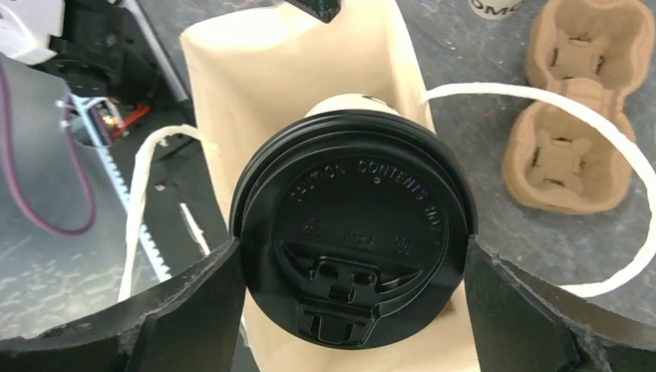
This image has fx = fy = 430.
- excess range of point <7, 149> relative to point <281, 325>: 16.5 in
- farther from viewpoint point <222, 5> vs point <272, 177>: point <222, 5>
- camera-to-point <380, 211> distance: 5.4 in
